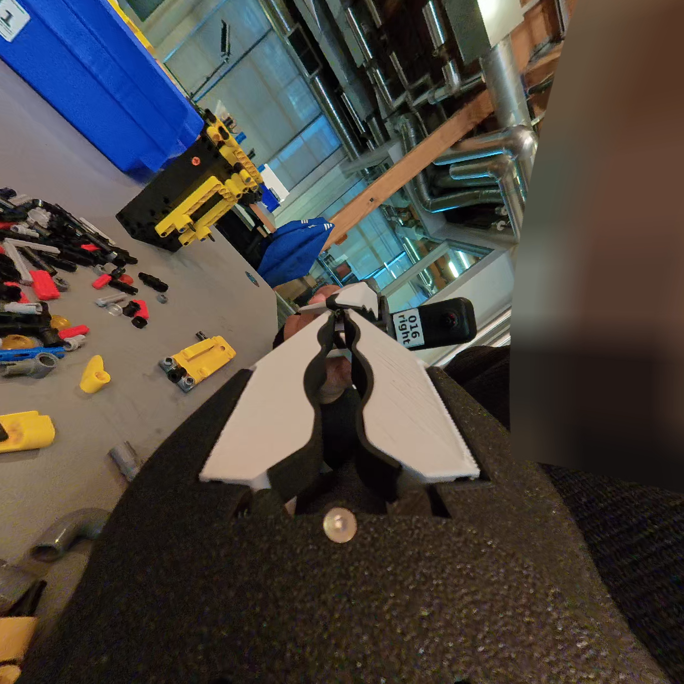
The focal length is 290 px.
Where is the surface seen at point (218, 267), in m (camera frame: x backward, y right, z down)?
(-0.394, -0.169, -0.102)

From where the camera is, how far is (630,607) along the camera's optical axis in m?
0.15

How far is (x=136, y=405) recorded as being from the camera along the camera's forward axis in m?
0.14

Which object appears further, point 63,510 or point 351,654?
point 63,510

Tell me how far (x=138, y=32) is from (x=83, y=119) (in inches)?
173.88

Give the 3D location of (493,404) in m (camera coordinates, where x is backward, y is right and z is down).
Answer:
(-0.275, 0.145, 0.060)

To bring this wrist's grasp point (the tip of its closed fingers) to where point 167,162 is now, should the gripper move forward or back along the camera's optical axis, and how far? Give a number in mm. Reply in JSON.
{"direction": "forward", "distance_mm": 204}

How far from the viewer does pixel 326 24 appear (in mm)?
3859

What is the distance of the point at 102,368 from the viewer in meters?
0.13

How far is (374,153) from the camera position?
463.1cm

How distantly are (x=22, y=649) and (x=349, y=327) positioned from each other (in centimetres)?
12.4

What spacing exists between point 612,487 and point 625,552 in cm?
3.3

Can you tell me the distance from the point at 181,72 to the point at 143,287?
6513mm

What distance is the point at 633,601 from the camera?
5.78 inches

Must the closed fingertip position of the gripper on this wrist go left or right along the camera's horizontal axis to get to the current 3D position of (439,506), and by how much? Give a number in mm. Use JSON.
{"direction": "right", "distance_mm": 20}

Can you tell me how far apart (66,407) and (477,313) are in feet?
11.49

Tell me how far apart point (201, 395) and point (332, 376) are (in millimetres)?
103

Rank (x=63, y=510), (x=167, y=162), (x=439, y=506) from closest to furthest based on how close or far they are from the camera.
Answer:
(x=439, y=506), (x=63, y=510), (x=167, y=162)

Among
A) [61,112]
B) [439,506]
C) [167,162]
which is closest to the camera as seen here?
[439,506]

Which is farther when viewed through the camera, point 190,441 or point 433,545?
point 190,441

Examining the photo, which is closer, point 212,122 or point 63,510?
point 63,510

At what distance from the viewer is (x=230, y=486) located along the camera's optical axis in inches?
2.44

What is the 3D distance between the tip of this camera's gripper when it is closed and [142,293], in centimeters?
15.6

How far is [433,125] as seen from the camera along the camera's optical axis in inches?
132.20

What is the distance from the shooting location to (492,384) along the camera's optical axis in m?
0.30

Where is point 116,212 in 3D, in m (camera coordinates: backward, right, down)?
(-0.254, -0.199, -0.115)

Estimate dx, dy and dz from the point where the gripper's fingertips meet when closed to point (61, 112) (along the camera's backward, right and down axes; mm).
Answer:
(-132, -278, -213)
